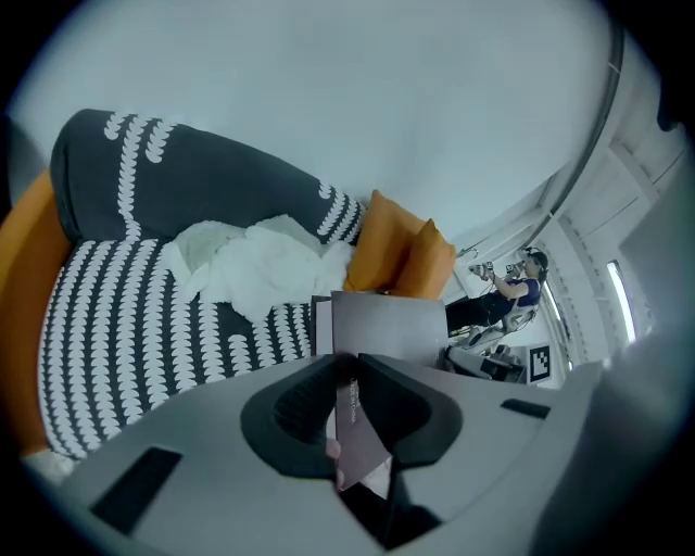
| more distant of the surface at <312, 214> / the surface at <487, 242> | the surface at <487, 242> |
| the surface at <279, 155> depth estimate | 15.1 inches |
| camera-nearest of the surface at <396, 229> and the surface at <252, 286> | the surface at <252, 286> |
